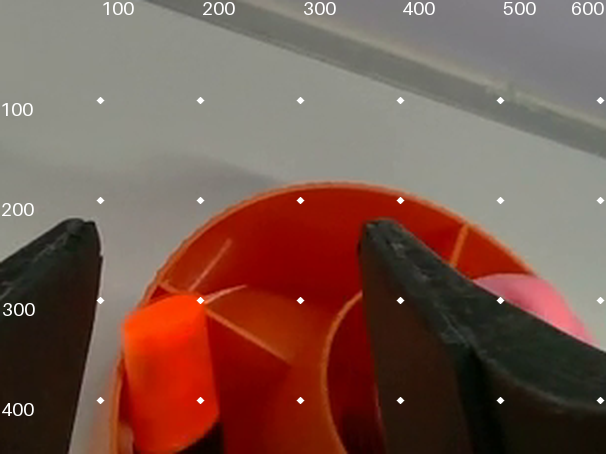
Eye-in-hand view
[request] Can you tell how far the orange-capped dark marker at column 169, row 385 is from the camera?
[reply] Around 185 millimetres.
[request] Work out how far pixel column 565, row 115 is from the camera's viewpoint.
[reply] Around 460 millimetres.
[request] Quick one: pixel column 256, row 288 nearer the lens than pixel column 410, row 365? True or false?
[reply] False.
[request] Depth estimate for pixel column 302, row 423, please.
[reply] Around 189 millimetres.
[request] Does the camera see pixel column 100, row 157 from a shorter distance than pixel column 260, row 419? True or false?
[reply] False.
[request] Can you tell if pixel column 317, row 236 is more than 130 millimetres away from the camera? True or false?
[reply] True.
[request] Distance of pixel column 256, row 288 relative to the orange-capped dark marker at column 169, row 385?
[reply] Around 63 millimetres.
